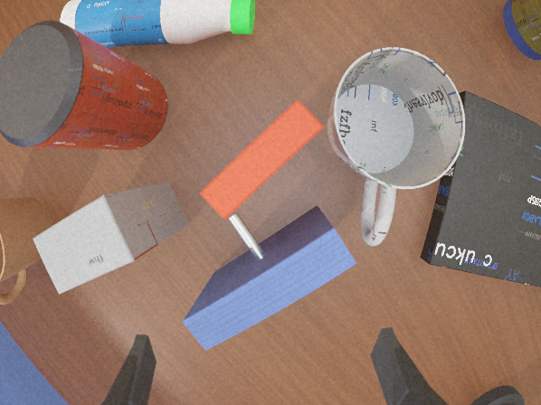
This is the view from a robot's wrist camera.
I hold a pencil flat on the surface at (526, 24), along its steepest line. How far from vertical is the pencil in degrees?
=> 0
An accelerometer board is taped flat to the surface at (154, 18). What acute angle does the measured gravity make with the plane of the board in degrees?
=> 59
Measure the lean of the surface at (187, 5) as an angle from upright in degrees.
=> 68
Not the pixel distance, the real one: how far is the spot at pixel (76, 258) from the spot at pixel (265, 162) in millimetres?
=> 114
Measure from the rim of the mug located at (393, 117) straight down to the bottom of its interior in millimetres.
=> 67
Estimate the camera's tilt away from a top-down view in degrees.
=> 7
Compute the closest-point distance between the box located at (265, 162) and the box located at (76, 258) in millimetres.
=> 50
